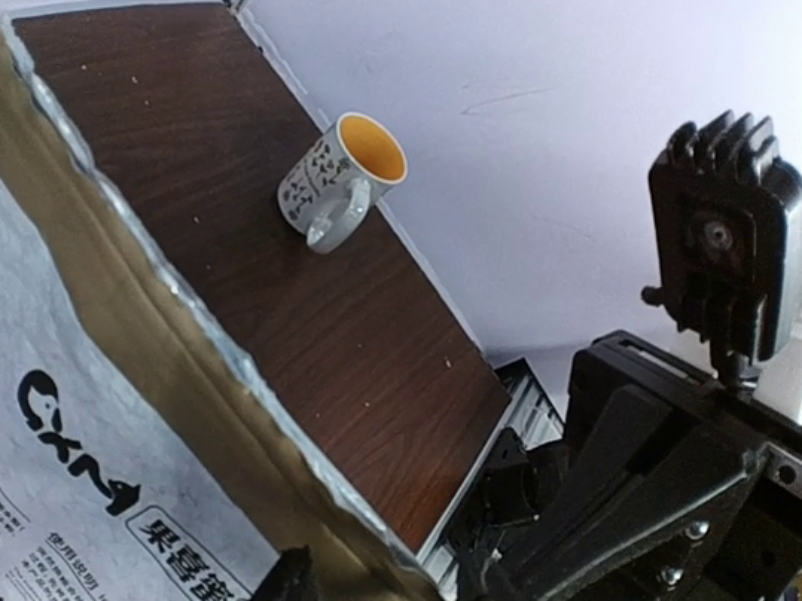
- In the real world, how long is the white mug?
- 13.8 centimeters
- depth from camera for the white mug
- 48.5 centimeters
